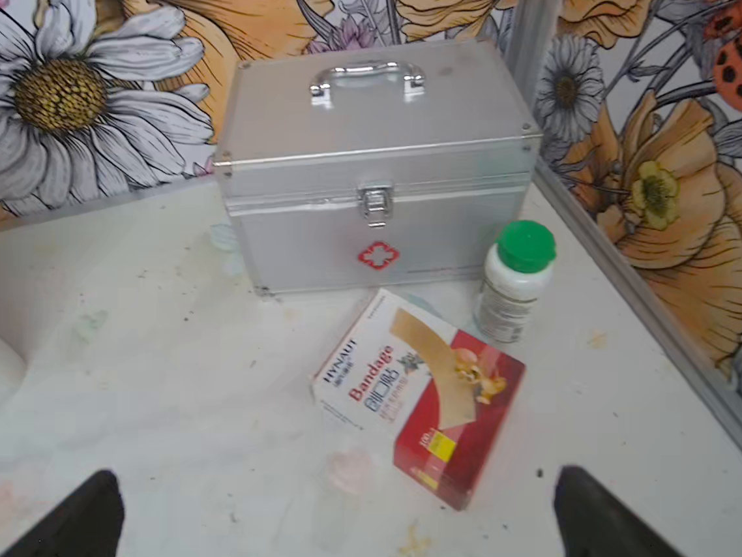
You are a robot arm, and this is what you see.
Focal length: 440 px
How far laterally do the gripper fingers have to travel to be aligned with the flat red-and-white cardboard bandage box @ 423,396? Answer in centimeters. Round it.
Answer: Right 6 cm
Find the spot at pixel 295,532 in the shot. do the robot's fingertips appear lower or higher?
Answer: Higher
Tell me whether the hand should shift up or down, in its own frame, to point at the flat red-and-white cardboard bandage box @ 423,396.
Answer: Down
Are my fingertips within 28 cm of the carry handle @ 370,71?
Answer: No
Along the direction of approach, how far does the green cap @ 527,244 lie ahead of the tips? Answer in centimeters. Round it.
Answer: 23 cm
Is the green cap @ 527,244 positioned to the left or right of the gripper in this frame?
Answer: Right
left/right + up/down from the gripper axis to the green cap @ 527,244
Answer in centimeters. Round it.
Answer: Right 14 cm; down 7 cm
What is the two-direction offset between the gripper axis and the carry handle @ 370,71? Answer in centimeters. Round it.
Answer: Right 3 cm; up 4 cm
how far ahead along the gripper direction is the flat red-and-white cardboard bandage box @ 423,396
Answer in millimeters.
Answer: 181 mm
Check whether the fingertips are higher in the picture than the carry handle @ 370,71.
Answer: No
